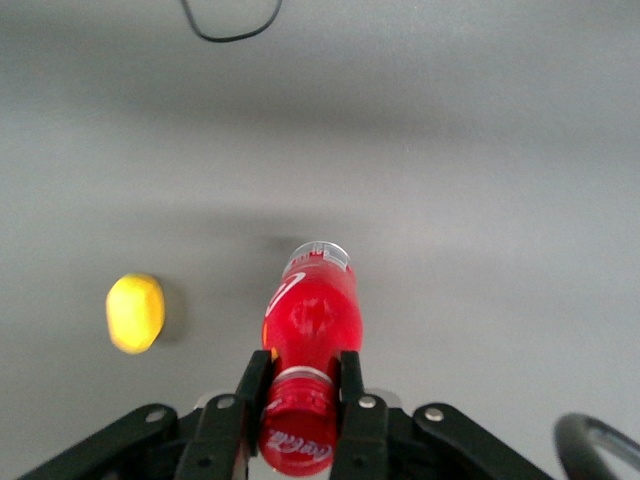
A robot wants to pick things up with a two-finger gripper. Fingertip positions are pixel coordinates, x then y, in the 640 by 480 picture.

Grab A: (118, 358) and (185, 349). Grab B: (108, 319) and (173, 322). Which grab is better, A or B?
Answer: B

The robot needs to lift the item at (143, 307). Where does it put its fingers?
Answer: [[105, 315], [174, 306]]

